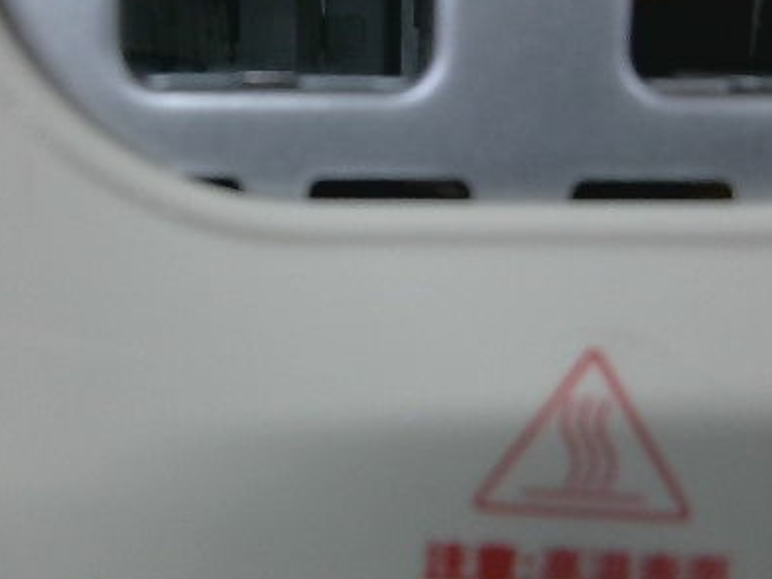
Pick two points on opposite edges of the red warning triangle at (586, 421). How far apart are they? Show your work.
Physical size ≈ 1.4 cm
Edge pixels: (581, 516), (590, 350)
Apparent size = sqrt((590 - 581)^2 + (516 - 350)^2) = 166 px
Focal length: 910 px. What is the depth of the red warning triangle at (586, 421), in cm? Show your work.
Depth = focal length * physical size / apparent size = 910 * 1.4 / 166 = 7.7 cm
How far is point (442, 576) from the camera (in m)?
0.077
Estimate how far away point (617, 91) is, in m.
0.076
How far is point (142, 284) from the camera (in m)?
0.074
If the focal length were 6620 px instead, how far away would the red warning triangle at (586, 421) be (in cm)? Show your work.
Depth = focal length * physical size / apparent size = 6620 * 1.4 / 166 = 55.8 cm
